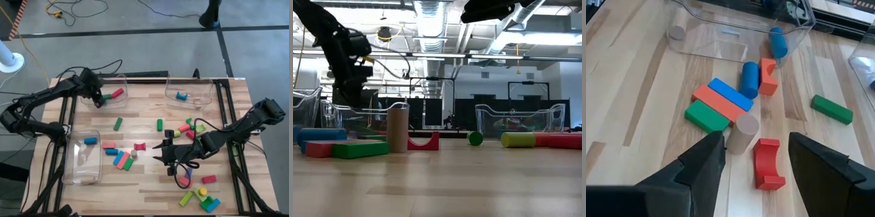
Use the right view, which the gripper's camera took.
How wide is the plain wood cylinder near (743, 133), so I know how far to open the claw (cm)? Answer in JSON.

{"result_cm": 2.8}

